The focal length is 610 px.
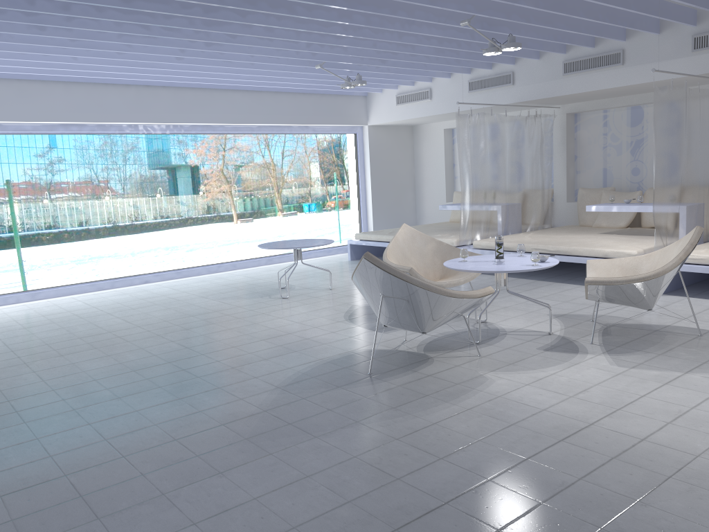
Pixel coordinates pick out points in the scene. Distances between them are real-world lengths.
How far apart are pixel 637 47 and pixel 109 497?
20.9 ft

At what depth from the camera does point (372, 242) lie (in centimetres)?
849

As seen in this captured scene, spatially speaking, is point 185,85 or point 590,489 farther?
point 185,85

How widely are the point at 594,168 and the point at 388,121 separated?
3.09m

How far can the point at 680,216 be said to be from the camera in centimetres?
581

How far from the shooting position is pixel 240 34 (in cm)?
523

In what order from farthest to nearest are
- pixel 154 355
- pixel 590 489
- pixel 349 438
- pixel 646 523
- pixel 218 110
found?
pixel 218 110, pixel 154 355, pixel 349 438, pixel 590 489, pixel 646 523

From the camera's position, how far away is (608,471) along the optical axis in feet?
8.01

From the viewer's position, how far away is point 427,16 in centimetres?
510

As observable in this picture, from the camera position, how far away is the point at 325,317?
5.40m

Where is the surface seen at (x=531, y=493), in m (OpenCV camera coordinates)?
(0.66, 0.85, 2.31)

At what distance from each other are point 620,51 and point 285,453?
575 cm

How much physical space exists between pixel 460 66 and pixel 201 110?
336cm

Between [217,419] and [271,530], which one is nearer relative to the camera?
[271,530]

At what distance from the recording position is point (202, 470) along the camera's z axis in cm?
264

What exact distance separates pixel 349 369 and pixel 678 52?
4752mm

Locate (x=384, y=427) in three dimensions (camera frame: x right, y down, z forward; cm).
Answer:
(15, 78, 298)

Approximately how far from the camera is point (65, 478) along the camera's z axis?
2640 millimetres

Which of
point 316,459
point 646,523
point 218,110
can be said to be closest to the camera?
point 646,523

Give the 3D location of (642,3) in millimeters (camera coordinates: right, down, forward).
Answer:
(2446, -2228, 5220)

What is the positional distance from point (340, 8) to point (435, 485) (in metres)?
3.93

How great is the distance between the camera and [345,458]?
2674 millimetres

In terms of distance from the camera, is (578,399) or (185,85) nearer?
(578,399)
